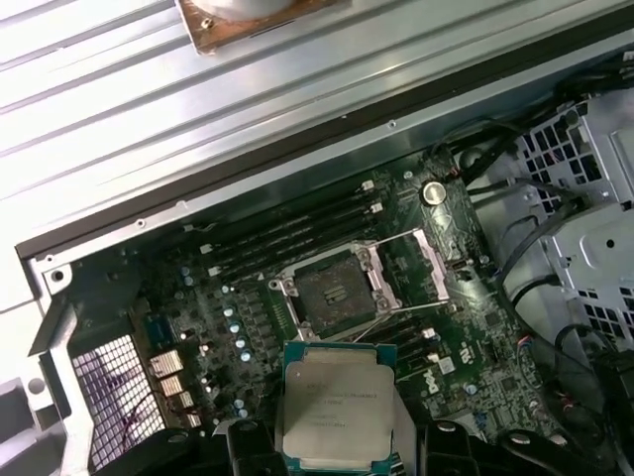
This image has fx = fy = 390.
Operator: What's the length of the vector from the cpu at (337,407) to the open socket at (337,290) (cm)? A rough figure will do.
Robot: 20 centimeters.
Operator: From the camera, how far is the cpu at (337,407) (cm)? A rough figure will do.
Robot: 15 centimeters.
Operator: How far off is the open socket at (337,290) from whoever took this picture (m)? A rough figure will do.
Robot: 0.34 meters.
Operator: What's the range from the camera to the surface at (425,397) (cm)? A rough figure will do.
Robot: 34 centimeters.
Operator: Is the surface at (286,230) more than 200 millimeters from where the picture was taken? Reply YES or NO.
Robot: YES.
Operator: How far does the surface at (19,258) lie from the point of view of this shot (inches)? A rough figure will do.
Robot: 8 inches.
